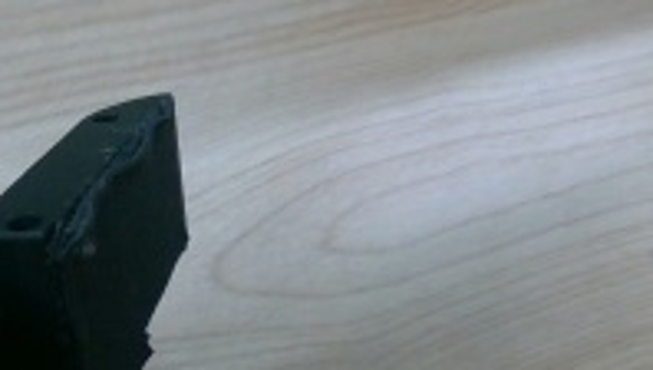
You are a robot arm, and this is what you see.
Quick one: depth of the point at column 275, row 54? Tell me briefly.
Approximately 16 centimeters.

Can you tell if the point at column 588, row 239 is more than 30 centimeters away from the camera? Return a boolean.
false

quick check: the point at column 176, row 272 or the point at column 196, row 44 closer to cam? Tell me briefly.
The point at column 176, row 272 is the nearer one.

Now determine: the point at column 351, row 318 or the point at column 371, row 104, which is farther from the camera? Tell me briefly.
The point at column 371, row 104, it's more distant.

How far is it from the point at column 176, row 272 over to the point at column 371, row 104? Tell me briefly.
Roughly 5 centimeters.

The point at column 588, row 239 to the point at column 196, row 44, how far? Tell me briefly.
Roughly 10 centimeters.

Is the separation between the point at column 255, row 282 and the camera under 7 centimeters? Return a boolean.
false

